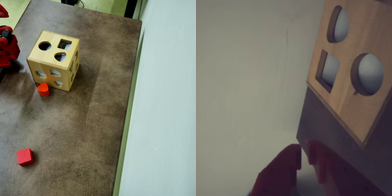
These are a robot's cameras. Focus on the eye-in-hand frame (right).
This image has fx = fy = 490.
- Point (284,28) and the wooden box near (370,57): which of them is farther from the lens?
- Point (284,28)
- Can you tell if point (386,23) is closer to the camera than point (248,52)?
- Yes
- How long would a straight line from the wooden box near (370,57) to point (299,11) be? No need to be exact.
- 13 inches
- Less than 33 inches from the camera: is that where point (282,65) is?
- No
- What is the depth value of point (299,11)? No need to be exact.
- 44 inches
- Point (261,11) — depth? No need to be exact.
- 43 inches
